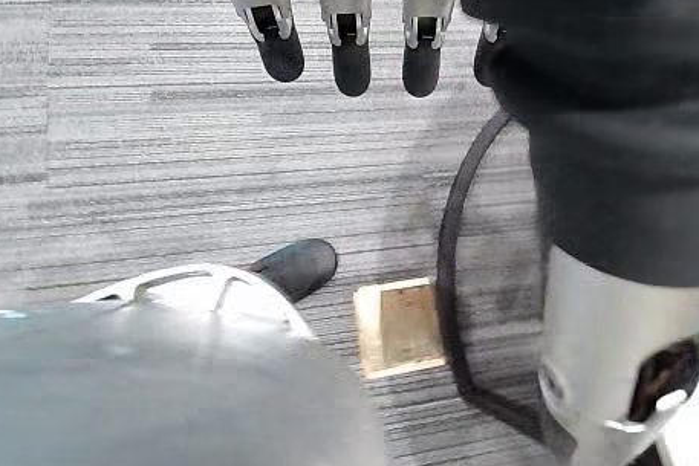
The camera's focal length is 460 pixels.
Do you know how wide the small wooden block is? Answer in a sentence. Answer: I'd put it at 99 millimetres.
Estimate how far from the lens the small wooden block is. Answer in a sentence. Answer: That's 595 millimetres.
